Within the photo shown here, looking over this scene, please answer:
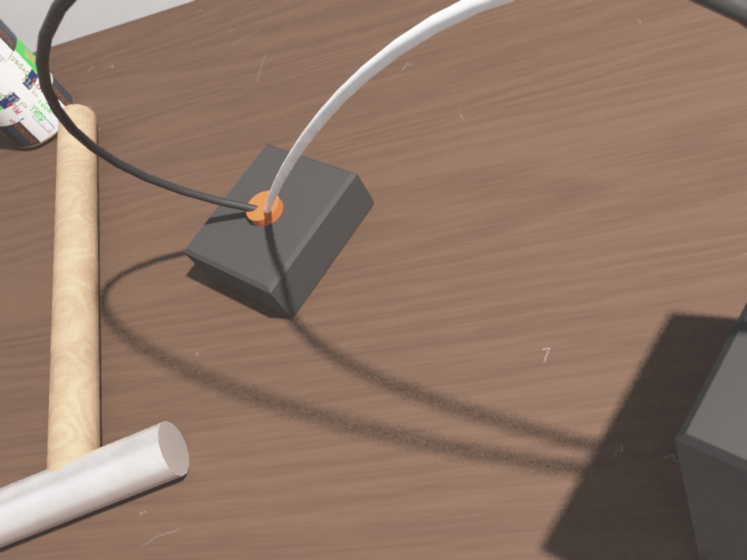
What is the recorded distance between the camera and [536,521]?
0.324 m

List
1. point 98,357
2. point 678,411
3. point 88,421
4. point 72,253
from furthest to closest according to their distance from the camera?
point 72,253
point 98,357
point 88,421
point 678,411

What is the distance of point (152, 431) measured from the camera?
0.383 meters

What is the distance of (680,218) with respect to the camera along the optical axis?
1.219 feet

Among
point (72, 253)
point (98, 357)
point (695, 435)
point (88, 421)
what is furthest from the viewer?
point (72, 253)

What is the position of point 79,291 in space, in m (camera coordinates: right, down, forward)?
(-0.161, 0.006, 0.459)

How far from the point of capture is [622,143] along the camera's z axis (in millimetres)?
405

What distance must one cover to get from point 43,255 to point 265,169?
6.78 inches

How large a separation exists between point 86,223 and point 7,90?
12.6 centimetres

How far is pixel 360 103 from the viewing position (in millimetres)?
489

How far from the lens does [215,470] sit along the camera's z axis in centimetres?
39.0

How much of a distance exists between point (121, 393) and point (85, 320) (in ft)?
0.151

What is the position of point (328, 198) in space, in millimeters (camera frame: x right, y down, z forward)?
(-22, -41, 417)

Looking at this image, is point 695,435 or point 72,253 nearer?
point 695,435

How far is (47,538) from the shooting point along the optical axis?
1.328ft

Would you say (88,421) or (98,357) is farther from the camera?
(98,357)

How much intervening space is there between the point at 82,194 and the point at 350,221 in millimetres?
183

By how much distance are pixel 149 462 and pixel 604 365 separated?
0.205 m

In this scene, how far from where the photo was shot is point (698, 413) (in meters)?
0.203

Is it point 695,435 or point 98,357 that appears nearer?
point 695,435

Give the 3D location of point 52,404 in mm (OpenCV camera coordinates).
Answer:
(-160, 62, 416)

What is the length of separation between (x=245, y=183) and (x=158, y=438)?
0.472ft

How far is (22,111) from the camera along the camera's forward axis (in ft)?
1.836
